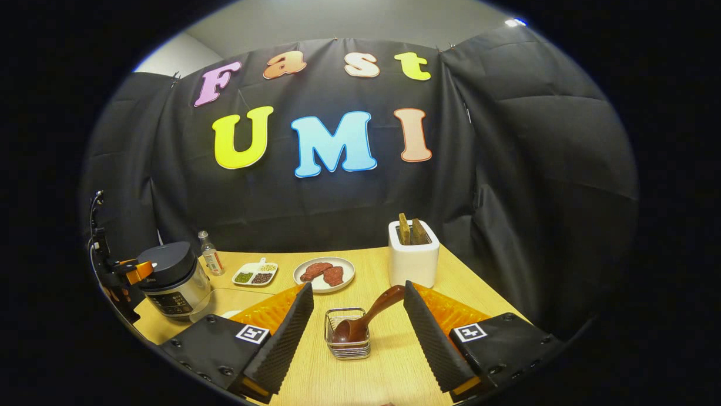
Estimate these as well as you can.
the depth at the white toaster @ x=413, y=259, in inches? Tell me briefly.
The estimated depth of the white toaster @ x=413, y=259 from the camera is 17.0 in.
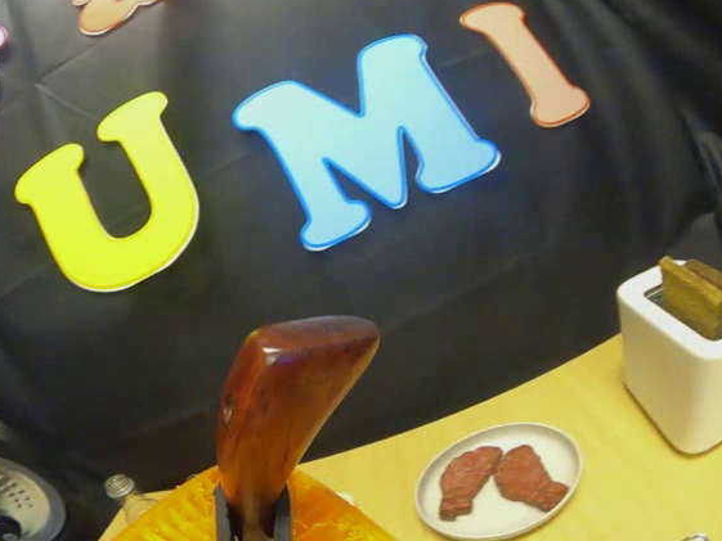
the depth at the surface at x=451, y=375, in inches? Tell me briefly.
The estimated depth of the surface at x=451, y=375 from the camera is 28.7 in.
